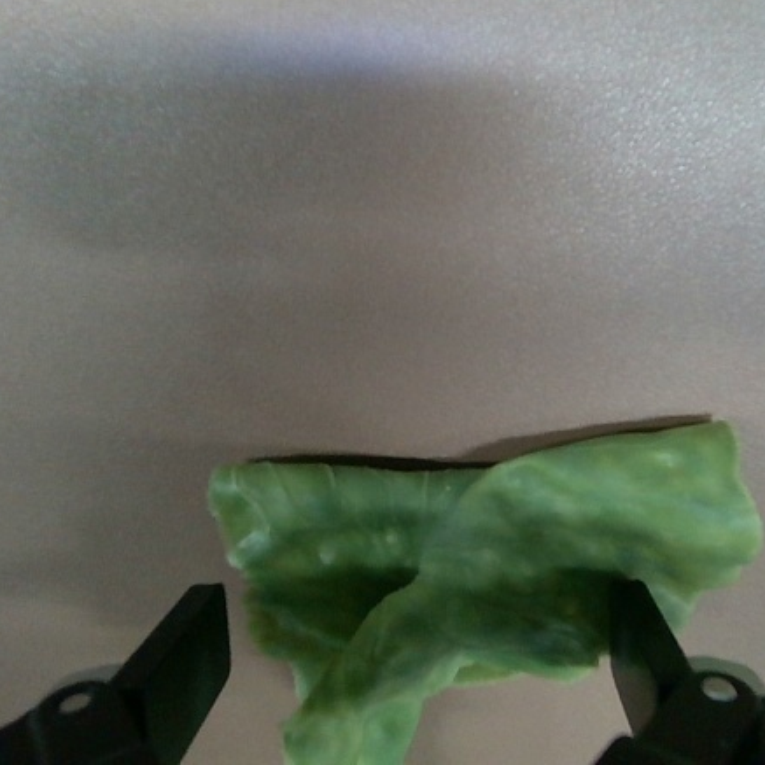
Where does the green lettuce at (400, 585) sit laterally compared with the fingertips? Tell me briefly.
About 0.3 centimetres to the left.
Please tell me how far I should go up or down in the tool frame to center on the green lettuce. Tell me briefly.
Moving 1.0 centimetres up aligns it.
